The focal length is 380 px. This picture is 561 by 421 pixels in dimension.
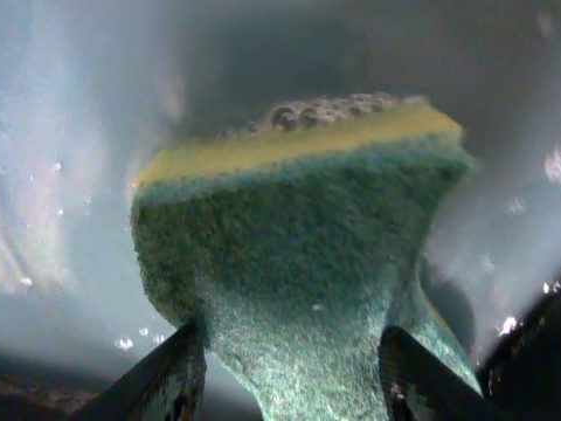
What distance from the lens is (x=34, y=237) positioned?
0.337ft

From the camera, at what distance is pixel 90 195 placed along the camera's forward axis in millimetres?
98

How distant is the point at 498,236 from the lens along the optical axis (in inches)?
4.04

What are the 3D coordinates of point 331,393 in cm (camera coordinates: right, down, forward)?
(1.4, 5.1, 10.5)

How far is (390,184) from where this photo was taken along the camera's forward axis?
0.249 feet

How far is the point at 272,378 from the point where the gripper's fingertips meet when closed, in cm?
1.4

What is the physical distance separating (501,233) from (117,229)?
104 millimetres

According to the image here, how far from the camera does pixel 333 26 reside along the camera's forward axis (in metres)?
0.081

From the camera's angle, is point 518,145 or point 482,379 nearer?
point 518,145

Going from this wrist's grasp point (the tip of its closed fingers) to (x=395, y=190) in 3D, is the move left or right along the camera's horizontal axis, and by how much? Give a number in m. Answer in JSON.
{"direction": "right", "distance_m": 0.022}

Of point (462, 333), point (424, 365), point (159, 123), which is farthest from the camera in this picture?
point (462, 333)

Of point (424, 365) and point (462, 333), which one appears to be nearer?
point (424, 365)

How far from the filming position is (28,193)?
97mm

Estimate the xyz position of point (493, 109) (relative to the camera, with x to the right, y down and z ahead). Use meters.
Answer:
(0.051, -0.024, 0.088)

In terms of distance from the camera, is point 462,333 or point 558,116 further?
point 462,333

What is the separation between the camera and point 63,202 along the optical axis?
98mm

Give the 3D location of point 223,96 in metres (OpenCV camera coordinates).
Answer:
(-0.013, -0.026, 0.087)

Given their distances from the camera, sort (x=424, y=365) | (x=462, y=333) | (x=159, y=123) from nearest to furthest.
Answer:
(x=424, y=365)
(x=159, y=123)
(x=462, y=333)

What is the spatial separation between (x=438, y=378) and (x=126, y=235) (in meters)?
0.081

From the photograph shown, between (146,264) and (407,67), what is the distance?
0.073m

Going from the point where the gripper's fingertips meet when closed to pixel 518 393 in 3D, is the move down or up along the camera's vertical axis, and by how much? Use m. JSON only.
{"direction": "down", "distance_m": 0.024}

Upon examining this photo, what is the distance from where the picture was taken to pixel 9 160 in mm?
94

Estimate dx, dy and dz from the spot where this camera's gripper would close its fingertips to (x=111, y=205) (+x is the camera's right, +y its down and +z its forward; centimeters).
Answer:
(-4.5, -3.5, 0.4)

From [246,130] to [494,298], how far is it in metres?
0.088

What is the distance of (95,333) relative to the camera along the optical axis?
0.384ft

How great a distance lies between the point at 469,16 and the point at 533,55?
1.8 cm
